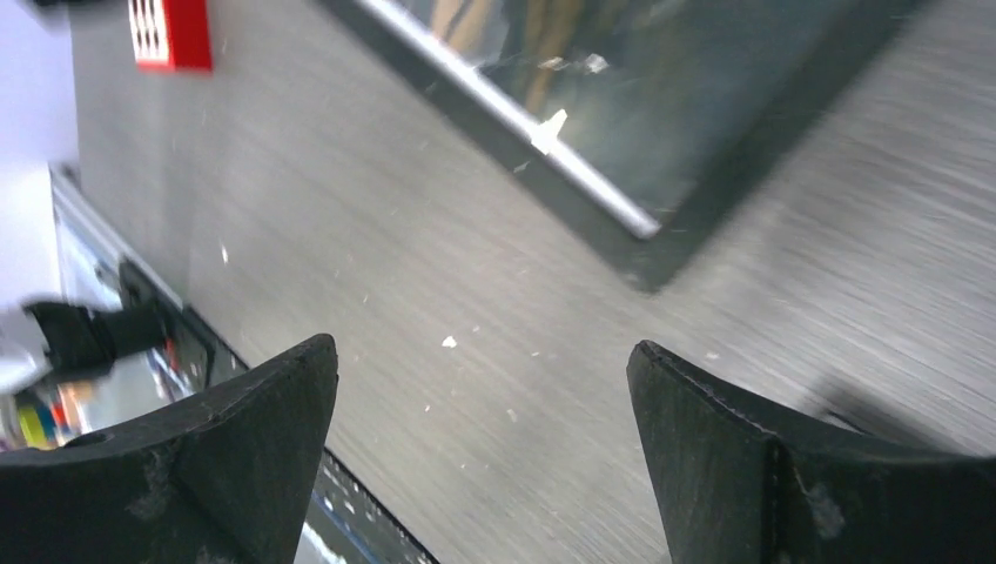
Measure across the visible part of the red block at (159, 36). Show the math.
Real size ~ 6.6 cm
Edges: (132, 36), (209, 36)
Apparent size = 209 - 132 = 77 px
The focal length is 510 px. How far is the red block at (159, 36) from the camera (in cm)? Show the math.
Depth = focal length * real size / apparent size = 510 * 6.6 / 77 = 43.7 cm
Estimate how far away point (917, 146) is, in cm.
18.8
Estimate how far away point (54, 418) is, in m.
0.936
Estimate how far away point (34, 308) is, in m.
0.485
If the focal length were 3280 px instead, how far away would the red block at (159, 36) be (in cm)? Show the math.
Depth = focal length * real size / apparent size = 3280 * 6.6 / 77 = 281.1 cm
